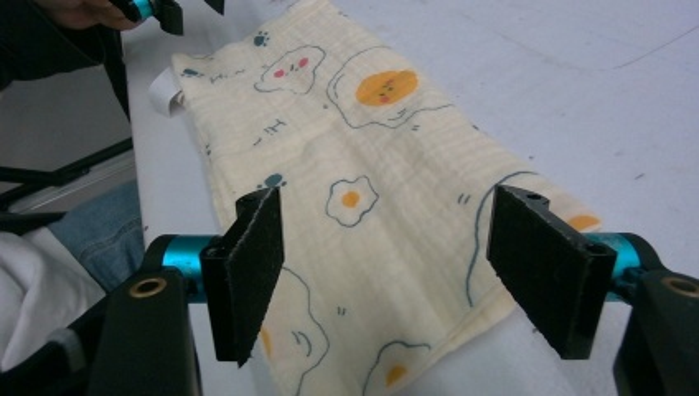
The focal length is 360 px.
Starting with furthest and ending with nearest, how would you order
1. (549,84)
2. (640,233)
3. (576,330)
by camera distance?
(549,84) → (640,233) → (576,330)

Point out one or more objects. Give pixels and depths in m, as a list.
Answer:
- cloth (388, 141): 0.185 m

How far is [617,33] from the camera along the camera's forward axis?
218 millimetres

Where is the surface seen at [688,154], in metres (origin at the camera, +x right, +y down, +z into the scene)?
(0.151, -0.019, 0.158)

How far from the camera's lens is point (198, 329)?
0.162 metres

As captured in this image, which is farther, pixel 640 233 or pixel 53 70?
pixel 53 70

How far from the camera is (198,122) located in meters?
0.249

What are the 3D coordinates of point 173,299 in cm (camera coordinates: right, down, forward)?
(-3.0, 1.7, 6.0)

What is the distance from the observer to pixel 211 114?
253mm

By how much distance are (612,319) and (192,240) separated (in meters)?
0.141

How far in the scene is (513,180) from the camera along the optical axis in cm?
14.4

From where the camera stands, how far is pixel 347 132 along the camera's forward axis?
0.673ft

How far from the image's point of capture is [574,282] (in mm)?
69

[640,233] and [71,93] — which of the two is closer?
[640,233]

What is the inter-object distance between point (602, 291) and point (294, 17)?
0.288 meters

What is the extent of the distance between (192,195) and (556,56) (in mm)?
238

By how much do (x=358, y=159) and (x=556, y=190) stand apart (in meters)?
0.094

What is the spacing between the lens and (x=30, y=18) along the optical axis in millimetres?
296
